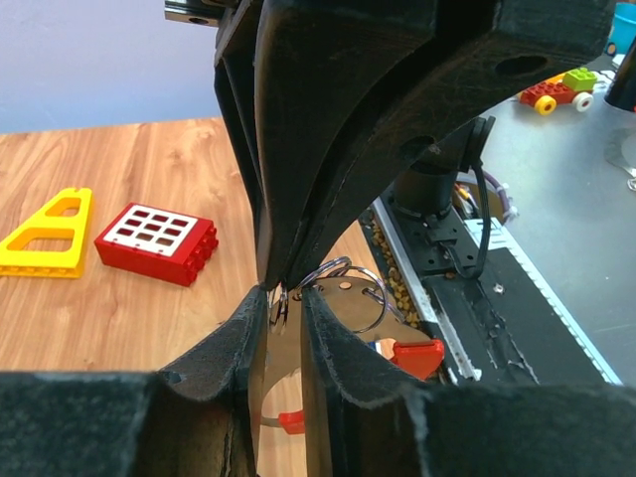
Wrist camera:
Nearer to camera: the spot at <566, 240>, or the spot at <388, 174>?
the spot at <388, 174>

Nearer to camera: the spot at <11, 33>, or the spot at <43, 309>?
the spot at <43, 309>

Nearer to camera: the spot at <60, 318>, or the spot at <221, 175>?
the spot at <60, 318>

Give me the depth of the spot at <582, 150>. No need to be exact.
roughly 0.60 metres

